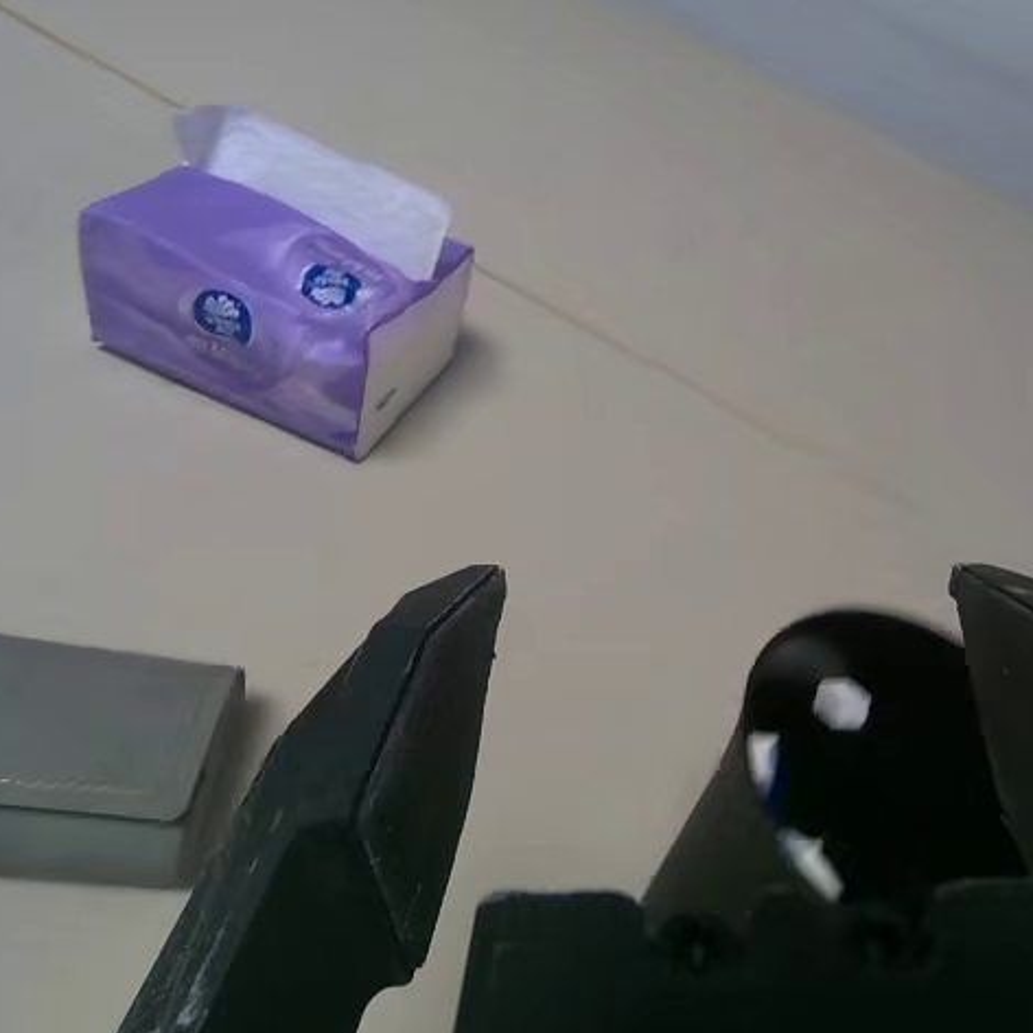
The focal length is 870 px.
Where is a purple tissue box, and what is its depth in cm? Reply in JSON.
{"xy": [219, 285], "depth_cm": 31.4}
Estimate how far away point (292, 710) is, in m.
0.27
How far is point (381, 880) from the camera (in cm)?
8.0
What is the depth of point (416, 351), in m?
0.36
